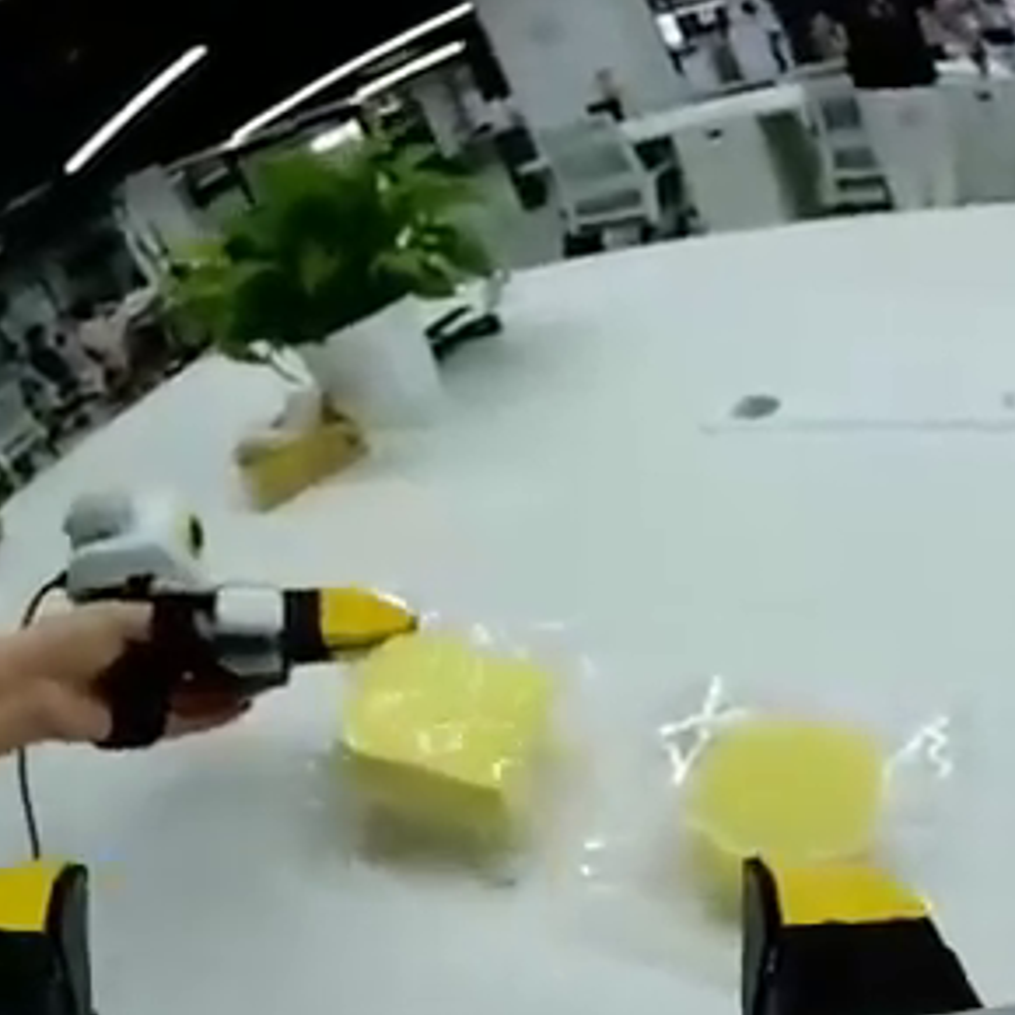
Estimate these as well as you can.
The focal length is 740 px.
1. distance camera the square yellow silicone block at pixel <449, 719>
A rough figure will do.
34 cm from the camera.
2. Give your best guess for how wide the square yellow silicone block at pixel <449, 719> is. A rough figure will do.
Roughly 9 cm.
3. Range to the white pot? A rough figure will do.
Depth: 80 cm.
